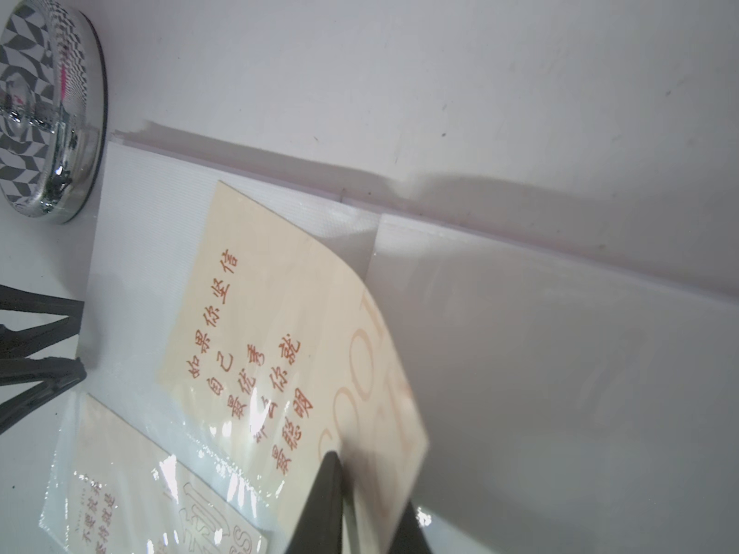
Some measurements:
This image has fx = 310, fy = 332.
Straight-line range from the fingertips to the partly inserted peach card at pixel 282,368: 4.3 centimetres.
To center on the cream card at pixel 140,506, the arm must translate left.
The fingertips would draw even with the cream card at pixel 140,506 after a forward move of 4.0 centimetres.
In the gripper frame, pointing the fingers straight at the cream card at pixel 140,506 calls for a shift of 10.8 centimetres left and 9.3 centimetres down.
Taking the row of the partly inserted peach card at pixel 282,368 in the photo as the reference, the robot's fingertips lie below it.
